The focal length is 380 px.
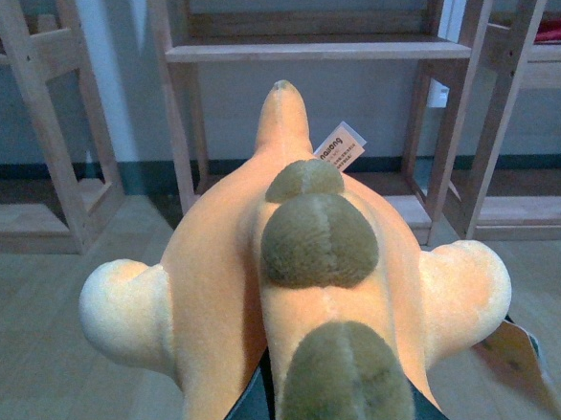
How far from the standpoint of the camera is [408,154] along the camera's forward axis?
45.89 inches

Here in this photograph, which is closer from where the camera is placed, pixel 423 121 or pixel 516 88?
pixel 516 88

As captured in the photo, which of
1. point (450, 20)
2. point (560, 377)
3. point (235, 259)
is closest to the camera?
point (235, 259)

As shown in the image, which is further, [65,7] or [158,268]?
[65,7]

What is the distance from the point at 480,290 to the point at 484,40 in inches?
35.62

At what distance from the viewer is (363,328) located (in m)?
0.065

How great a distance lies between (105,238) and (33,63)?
1.502ft

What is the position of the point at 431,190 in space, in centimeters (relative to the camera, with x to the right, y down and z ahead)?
(38.0, -4.8, 95.9)

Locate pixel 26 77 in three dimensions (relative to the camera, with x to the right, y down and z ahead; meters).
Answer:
(-0.522, -0.273, 0.783)

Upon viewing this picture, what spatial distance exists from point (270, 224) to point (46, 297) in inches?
37.86

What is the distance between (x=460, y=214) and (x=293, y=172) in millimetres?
1005

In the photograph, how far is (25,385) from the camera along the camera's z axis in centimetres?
67.2

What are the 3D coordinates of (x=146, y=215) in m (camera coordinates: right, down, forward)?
(-0.398, 0.017, 1.136)

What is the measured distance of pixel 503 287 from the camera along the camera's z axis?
0.156 meters

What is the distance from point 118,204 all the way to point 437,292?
1.163m

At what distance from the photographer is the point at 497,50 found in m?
0.825

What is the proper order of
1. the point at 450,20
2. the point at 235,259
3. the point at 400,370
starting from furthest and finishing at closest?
the point at 450,20 > the point at 235,259 > the point at 400,370

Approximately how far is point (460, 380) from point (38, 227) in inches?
40.70

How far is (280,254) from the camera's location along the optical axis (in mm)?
72

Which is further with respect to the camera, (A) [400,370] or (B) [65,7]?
(B) [65,7]

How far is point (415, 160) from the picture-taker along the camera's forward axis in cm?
116.3

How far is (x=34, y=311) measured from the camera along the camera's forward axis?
820 millimetres

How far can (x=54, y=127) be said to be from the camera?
86.4cm
